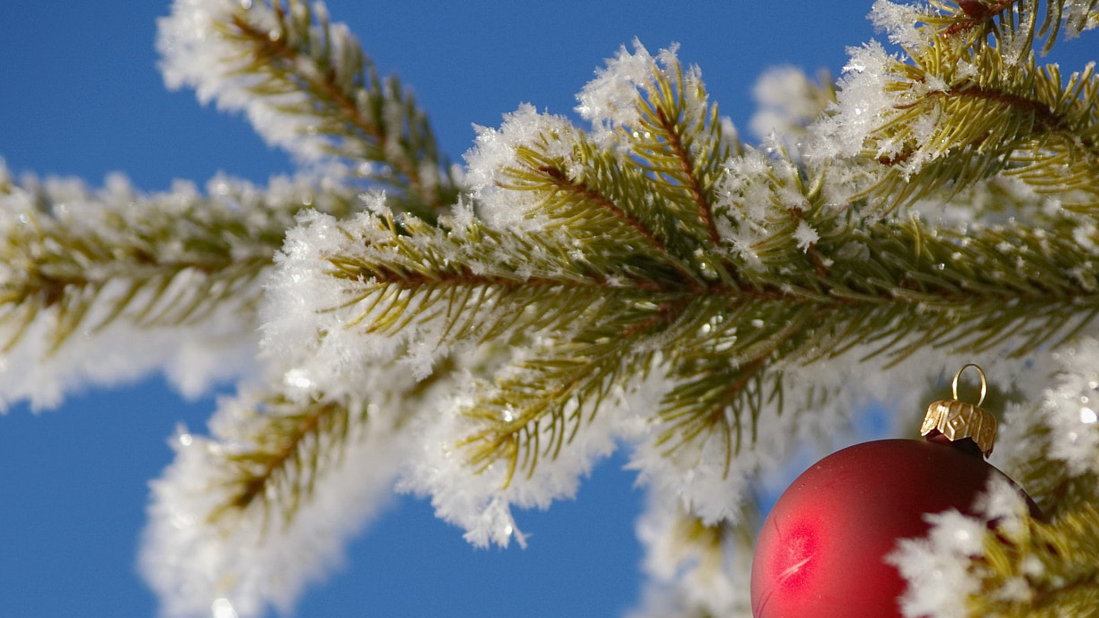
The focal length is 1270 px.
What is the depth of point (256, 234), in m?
0.353
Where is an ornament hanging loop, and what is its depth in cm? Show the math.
Pixel: (962, 418)
Edges: (961, 368), (966, 449)
Span in the image = sqrt((966 - 961)^2 + (449 - 368)^2) = 81 px
Actual span: about 1.8 cm
Distance = focal length * actual span / span in the image = 1270 * 1.8 / 81 = 28.2 cm
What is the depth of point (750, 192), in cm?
26.8
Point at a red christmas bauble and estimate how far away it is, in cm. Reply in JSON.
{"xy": [849, 561], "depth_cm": 24.5}
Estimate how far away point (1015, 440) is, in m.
0.310
